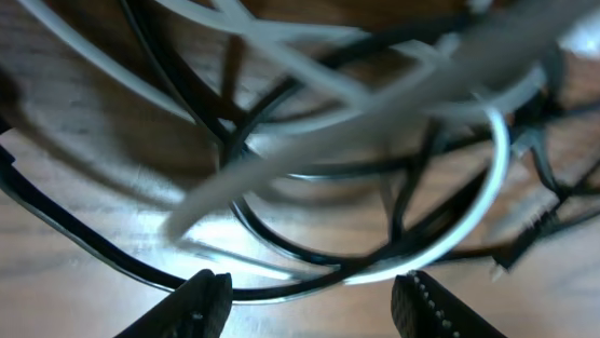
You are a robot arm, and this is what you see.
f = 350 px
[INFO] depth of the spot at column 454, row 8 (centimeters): 9
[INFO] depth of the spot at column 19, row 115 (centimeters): 8
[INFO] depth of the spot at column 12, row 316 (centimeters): 11
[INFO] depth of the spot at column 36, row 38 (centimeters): 7
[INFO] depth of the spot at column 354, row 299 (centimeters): 15
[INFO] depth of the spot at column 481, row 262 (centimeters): 16
